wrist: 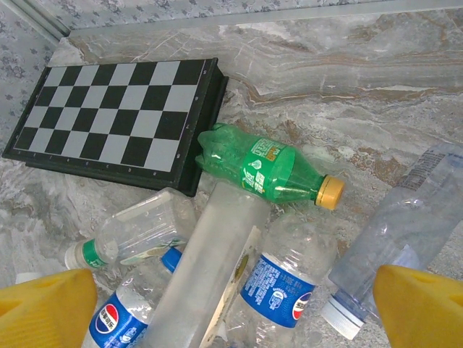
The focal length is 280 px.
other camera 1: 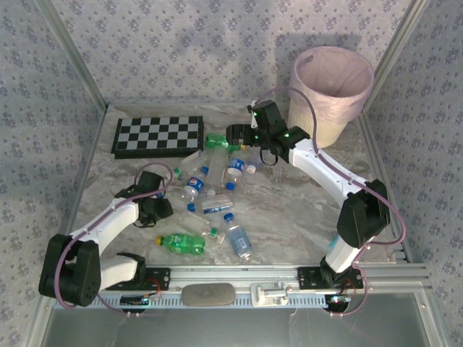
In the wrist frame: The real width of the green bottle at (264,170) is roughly 5.6 centimetres.
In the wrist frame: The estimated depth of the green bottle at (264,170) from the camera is 27.1 centimetres.
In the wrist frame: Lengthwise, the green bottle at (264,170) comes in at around 15.3 centimetres.
